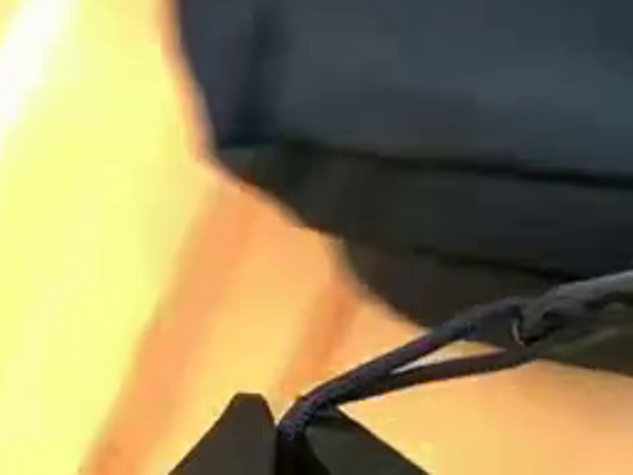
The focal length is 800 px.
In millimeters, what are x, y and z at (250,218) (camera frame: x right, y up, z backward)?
(-22, 6, -258)

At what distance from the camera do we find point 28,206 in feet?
0.95

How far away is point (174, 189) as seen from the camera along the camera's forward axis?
271 millimetres

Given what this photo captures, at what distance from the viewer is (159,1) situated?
0.989 feet

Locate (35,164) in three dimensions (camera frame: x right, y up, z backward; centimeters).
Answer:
(-10.7, 2.8, -29.6)

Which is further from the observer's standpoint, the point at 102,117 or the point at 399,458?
the point at 102,117

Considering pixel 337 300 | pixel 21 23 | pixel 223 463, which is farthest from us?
pixel 21 23

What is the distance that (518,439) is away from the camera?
0.702ft

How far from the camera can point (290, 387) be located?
23.5 centimetres

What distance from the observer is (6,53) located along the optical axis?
0.32 metres

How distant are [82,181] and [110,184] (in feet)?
0.04

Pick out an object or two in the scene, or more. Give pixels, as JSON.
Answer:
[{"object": "zipper pull cord", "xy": [305, 414]}]

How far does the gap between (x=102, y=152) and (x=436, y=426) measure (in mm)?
153

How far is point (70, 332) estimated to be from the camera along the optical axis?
26.7 cm

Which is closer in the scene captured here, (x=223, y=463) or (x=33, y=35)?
(x=223, y=463)

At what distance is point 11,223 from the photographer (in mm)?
291

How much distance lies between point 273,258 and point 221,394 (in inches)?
1.78

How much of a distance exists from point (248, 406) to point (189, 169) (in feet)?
0.60
